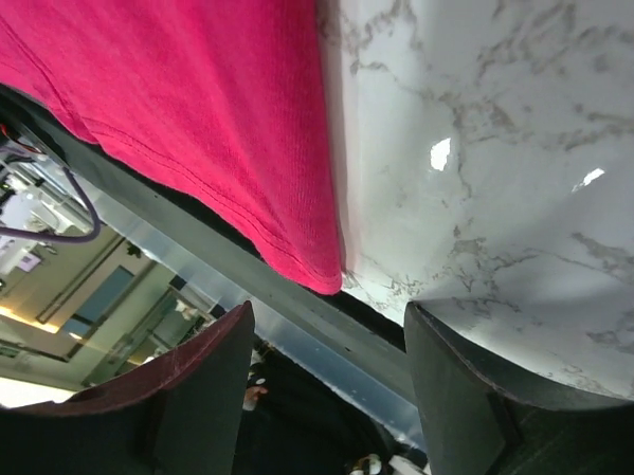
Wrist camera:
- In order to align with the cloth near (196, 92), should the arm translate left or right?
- left
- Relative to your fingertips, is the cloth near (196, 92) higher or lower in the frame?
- higher
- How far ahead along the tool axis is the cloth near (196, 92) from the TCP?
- 2 cm
